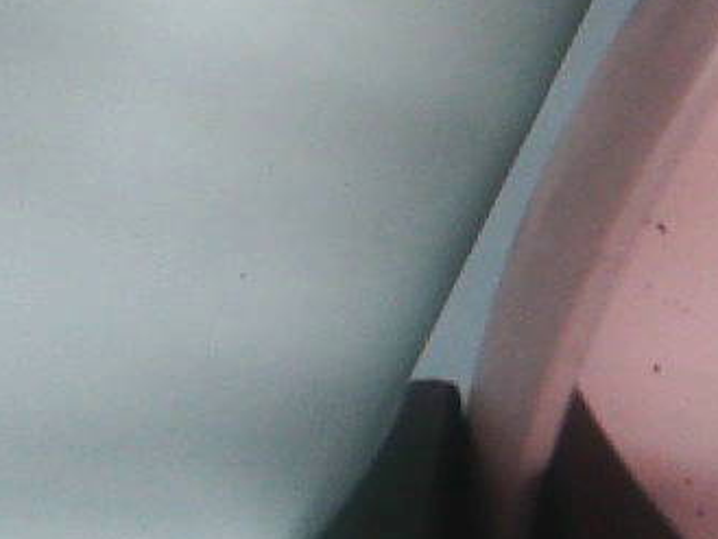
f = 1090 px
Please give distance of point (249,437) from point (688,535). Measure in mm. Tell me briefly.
Looks like 133 mm.
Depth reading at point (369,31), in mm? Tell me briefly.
Looks like 221 mm.
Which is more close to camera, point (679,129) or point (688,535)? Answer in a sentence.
I'd say point (679,129).
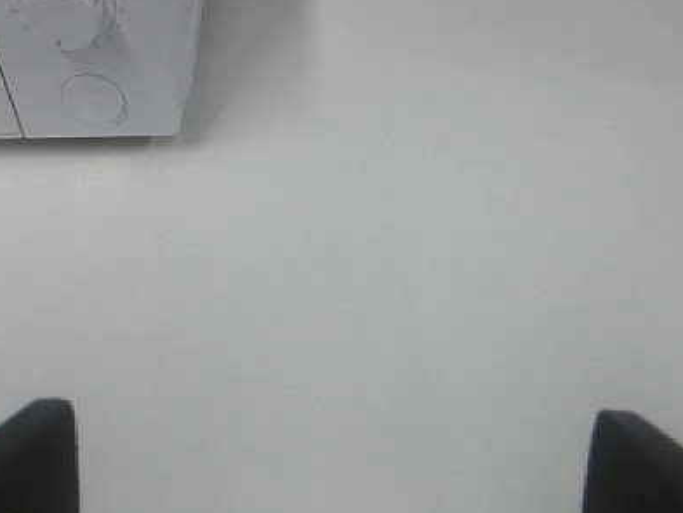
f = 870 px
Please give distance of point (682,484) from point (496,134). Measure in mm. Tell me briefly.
Looks like 452 mm.
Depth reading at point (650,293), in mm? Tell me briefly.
Looks like 451 mm.
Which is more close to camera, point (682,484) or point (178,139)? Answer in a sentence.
I'd say point (682,484).
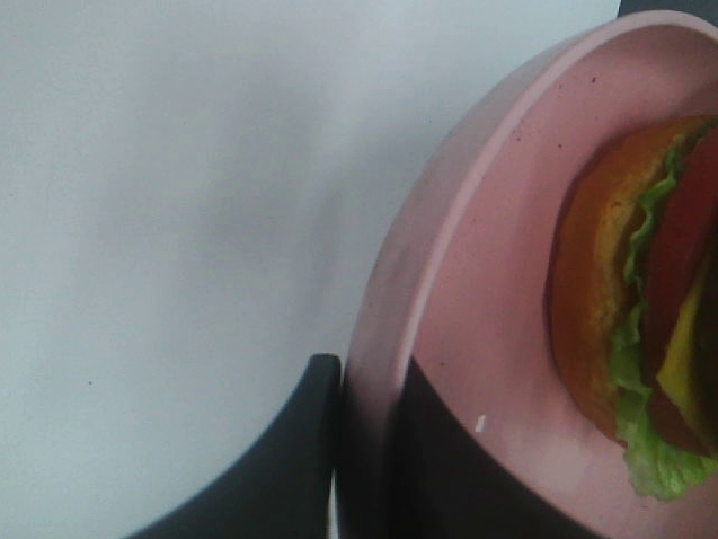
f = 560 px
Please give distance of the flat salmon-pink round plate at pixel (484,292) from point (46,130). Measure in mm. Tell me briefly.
Looks like 169 mm.
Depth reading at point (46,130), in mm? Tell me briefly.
Looks like 208 mm.
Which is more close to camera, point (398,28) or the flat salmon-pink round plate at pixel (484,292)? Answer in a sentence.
I'd say the flat salmon-pink round plate at pixel (484,292).
